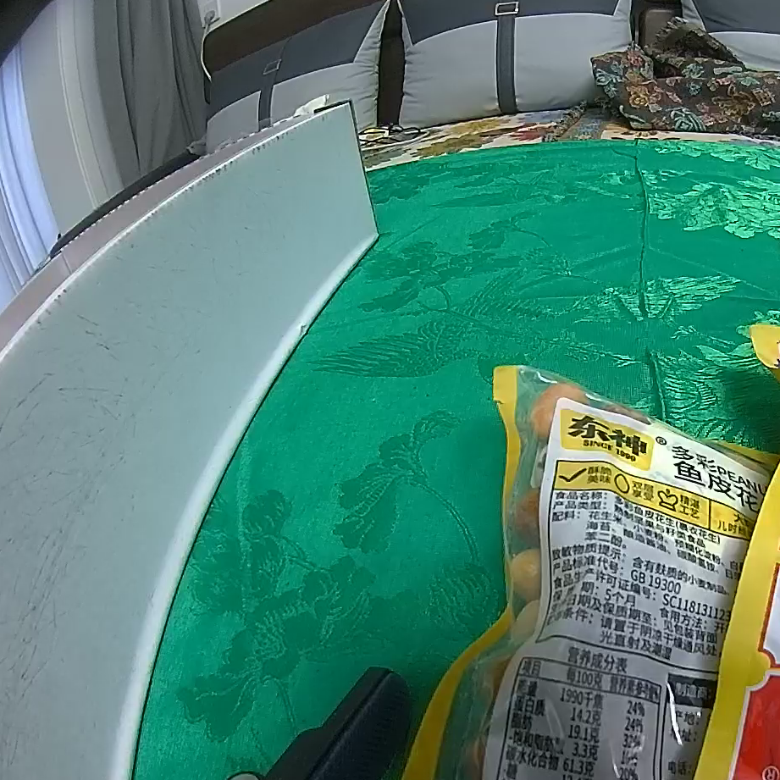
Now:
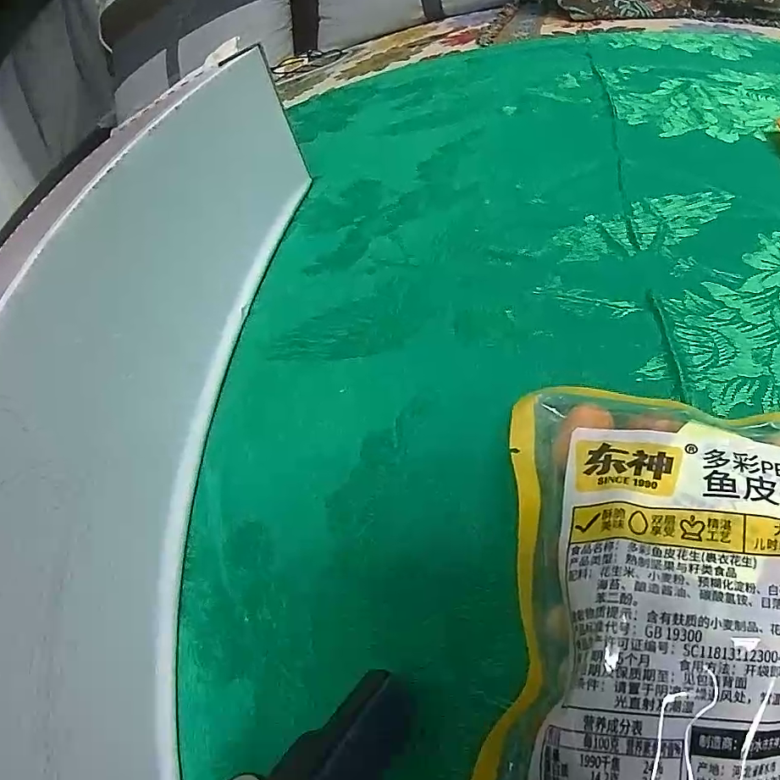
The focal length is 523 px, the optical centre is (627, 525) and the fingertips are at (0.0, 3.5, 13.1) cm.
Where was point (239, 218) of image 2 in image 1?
[311, 252]
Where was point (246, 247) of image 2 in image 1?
[313, 277]
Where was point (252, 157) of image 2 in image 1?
[331, 200]
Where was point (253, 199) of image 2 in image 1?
[326, 238]
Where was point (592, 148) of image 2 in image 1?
[622, 235]
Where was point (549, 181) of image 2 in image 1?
[580, 258]
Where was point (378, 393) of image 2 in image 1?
[403, 406]
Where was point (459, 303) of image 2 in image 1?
[485, 345]
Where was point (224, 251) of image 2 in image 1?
[293, 276]
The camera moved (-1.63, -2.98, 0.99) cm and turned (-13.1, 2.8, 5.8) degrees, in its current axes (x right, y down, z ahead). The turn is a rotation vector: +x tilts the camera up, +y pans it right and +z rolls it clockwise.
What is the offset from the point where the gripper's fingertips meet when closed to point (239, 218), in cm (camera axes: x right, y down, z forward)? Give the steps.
In image 1: (311, 252)
Lens distortion: too large to triangulate
Depth ≈ 14.4 cm
Right of the camera ≈ -16.2 cm
Down from the camera ≈ -12.8 cm
Offset = (right, down, depth) - fingertips = (-16.2, -12.8, 14.4) - (0.0, 3.5, 13.1) = (-16.2, -16.3, 1.3) cm
If I closed now, would that point be between the fingertips? no
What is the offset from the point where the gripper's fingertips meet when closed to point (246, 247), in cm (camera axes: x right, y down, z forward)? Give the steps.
In image 1: (313, 277)
Lens distortion: too large to triangulate
Depth ≈ 15.4 cm
Right of the camera ≈ -16.1 cm
Down from the camera ≈ -11.8 cm
Offset = (right, down, depth) - fingertips = (-16.1, -11.8, 15.4) - (0.0, 3.5, 13.1) = (-16.1, -15.3, 2.3) cm
If I closed now, would that point be between the fingertips? no
